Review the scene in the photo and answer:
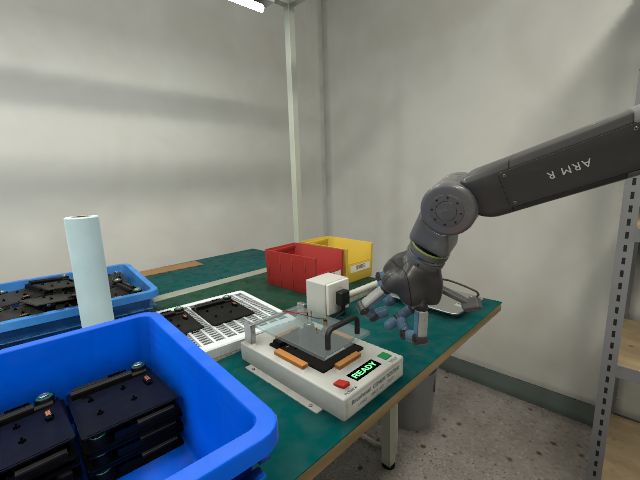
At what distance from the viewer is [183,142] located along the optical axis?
1.663m

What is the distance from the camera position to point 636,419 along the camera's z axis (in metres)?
1.402

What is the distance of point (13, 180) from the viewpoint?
1241 millimetres

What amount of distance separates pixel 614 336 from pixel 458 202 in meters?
1.007

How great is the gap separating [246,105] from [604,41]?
1592mm

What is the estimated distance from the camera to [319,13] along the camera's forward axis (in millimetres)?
2193

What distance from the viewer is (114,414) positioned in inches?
17.71

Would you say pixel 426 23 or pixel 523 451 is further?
pixel 426 23

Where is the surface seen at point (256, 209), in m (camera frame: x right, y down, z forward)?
(-0.372, -0.178, 2.008)

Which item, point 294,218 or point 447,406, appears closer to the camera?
point 294,218

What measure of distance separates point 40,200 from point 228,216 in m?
0.805

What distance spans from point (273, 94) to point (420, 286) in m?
1.809

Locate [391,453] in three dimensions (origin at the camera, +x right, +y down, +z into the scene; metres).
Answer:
(0.273, 0.814, 1.309)

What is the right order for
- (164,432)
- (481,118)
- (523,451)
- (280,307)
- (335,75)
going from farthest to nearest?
(335,75)
(481,118)
(523,451)
(280,307)
(164,432)

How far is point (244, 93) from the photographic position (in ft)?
6.137

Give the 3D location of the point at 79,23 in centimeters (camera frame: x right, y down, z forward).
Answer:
(-93.0, -83.7, 132.8)

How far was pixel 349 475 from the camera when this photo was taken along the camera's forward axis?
130.1cm

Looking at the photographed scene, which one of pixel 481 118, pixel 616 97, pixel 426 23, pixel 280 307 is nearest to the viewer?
pixel 280 307

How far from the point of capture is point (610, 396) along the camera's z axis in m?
1.071

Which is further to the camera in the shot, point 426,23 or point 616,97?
point 426,23

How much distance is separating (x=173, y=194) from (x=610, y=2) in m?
1.937

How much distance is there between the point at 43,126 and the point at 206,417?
4.582 feet

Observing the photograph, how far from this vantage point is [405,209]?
6.553 ft
